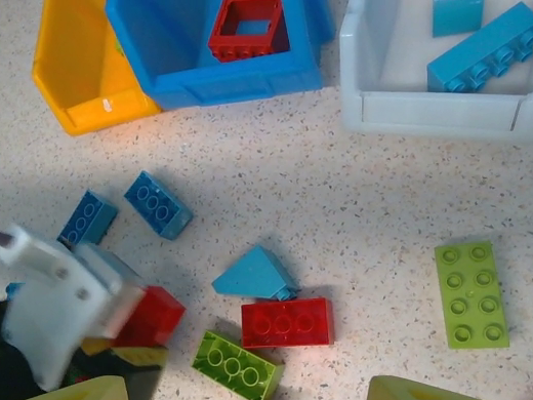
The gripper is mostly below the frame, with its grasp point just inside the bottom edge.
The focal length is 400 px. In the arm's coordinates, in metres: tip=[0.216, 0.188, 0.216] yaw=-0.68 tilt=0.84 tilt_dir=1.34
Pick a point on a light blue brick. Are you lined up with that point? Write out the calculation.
Light blue brick: pixel (501, 43)
Where the gripper would land if it went straight down: (376, 371)
Error right in the picture ≈ 0.099 m
Error up in the picture ≈ 0.197 m
Picture right, in the arm's axes = (cos(yaw), sin(yaw)) = (cos(-0.68), sin(-0.68)) = (0.778, -0.629)
Picture up, in the arm's axes = (-sin(yaw), cos(yaw)) = (0.629, 0.778)
Move = error right · picture right + error up · picture up = 0.099 · (0.778, -0.629) + 0.197 · (0.629, 0.778) = (0.201, 0.091) m
Target = tip + move = (0.216, 0.188) + (0.201, 0.091) = (0.417, 0.279) m
Length of the move = √(0.201² + 0.091²) = 0.221 m
Lined up (within 0.02 m)? 0.221 ≥ 0.02, so no
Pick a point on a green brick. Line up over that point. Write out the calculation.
Green brick: pixel (475, 317)
Where the gripper would land if it went straight down: (376, 371)
Error right in the picture ≈ 0.062 m
Error up in the picture ≈ 0.032 m
Picture right, in the arm's axes = (cos(yaw), sin(yaw)) = (cos(-0.68), sin(-0.68)) = (0.778, -0.629)
Picture up, in the arm's axes = (-sin(yaw), cos(yaw)) = (0.629, 0.778)
Move = error right · picture right + error up · picture up = 0.062 · (0.778, -0.629) + 0.032 · (0.629, 0.778) = (0.068, -0.014) m
Target = tip + move = (0.216, 0.188) + (0.068, -0.014) = (0.284, 0.174) m
Length of the move = √(0.068² + (-0.014)²) = 0.069 m
Lined up before moving (within 0.02 m)? 0.069 ≥ 0.02, so no
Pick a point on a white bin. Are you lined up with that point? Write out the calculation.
White bin: pixel (390, 45)
Where the gripper would land if it went straight down: (376, 371)
Error right in the picture ≈ 0.035 m
Error up in the picture ≈ 0.247 m
Picture right, in the arm's axes = (cos(yaw), sin(yaw)) = (cos(-0.68), sin(-0.68)) = (0.778, -0.629)
Picture up, in the arm's axes = (-sin(yaw), cos(yaw)) = (0.629, 0.778)
Move = error right · picture right + error up · picture up = 0.035 · (0.778, -0.629) + 0.247 · (0.629, 0.778) = (0.183, 0.170) m
Target = tip + move = (0.216, 0.188) + (0.183, 0.170) = (0.399, 0.358) m
Length of the move = √(0.183² + 0.170²) = 0.250 m
Lined up (within 0.02 m)? 0.250 ≥ 0.02, so no
